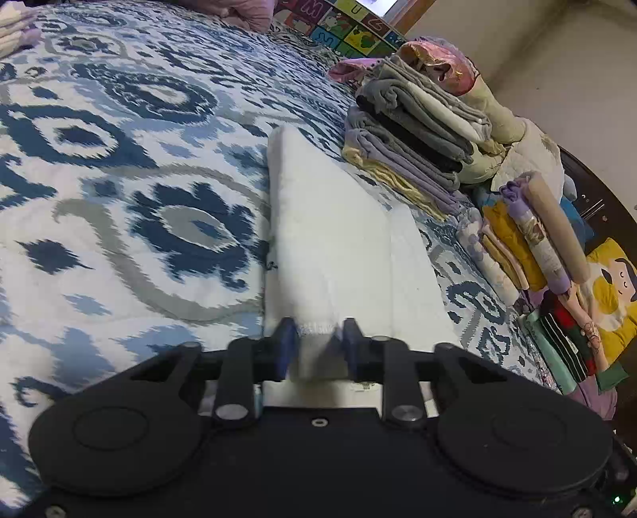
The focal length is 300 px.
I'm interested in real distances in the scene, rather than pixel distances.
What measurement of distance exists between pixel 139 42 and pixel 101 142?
1.176 ft

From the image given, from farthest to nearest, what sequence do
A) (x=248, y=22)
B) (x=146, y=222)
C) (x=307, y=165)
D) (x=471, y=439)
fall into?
1. (x=248, y=22)
2. (x=307, y=165)
3. (x=146, y=222)
4. (x=471, y=439)

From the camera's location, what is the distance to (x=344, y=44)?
135.1 centimetres

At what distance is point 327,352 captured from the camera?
0.148 m

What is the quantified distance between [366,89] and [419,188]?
207mm

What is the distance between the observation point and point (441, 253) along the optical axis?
0.457 metres

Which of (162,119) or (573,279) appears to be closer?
(162,119)

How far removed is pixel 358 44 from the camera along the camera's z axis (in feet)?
4.419

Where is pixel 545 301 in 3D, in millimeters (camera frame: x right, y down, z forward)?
(469, 93, 484)

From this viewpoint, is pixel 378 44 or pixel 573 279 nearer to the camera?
pixel 573 279

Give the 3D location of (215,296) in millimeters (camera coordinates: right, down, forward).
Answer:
(-64, 24, 174)

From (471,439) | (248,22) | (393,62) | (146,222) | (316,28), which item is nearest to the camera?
(471,439)

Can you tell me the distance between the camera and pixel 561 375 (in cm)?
41.1

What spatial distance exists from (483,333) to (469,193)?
2.655ft

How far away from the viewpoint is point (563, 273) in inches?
17.22

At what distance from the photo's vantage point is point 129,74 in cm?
26.9

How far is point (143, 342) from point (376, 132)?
0.452 m

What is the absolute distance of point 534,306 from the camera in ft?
1.733

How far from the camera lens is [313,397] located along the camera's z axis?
0.474 ft

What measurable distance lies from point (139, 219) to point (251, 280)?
0.285 ft

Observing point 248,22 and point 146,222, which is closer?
point 146,222

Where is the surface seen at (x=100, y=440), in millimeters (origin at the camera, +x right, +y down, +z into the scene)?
(-46, 38, 40)

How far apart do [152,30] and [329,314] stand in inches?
26.88
